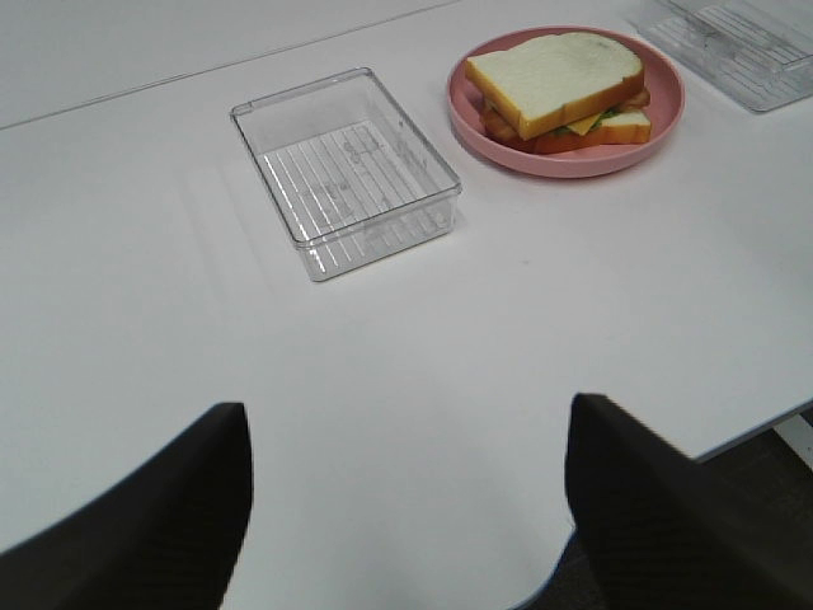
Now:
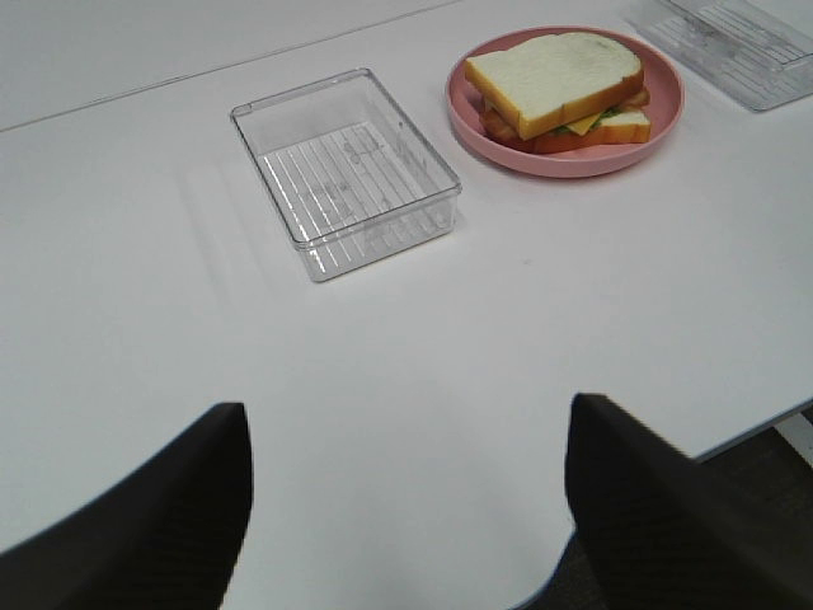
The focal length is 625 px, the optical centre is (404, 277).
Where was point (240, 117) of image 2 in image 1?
[240, 116]
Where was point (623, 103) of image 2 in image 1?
[623, 103]
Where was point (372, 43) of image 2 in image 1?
[373, 43]
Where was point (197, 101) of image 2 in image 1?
[197, 99]
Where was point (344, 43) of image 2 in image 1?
[345, 43]
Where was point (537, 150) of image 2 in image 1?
[538, 150]
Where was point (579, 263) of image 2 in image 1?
[580, 264]
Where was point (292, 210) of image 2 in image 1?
[292, 209]
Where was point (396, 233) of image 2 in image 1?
[396, 232]
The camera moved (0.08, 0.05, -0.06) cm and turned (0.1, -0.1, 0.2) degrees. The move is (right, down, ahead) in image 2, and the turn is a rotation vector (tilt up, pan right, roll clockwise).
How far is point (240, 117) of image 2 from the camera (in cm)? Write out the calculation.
Same point in image 1: (240, 116)
Lens distortion: small
Corrected for the turn = (240, 116) rotated by (-0.1, 0.1, -0.2) degrees = (241, 118)
Disparity in x = 241 - 240 = 1 px, too small to triangulate
Estimated depth ~ 55.3 cm
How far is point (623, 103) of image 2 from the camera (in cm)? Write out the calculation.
Same point in image 1: (623, 103)
Lens distortion: small
Corrected for the turn = (623, 103) rotated by (-0.1, 0.1, -0.2) degrees = (624, 103)
Disparity in x = 624 - 623 = 1 px, too small to triangulate
Estimated depth ~ 55.0 cm
